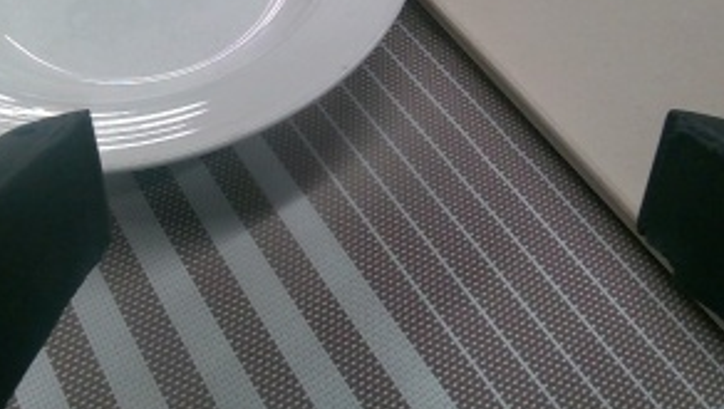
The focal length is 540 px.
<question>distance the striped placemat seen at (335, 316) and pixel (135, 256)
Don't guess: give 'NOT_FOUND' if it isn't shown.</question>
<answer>6.5 centimeters</answer>
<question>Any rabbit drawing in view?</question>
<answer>No</answer>
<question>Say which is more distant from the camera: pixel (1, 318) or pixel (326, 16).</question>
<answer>Pixel (326, 16)</answer>
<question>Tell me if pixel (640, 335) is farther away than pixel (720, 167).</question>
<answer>Yes</answer>
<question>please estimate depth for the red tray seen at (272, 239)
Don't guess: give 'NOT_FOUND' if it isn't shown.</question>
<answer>NOT_FOUND</answer>
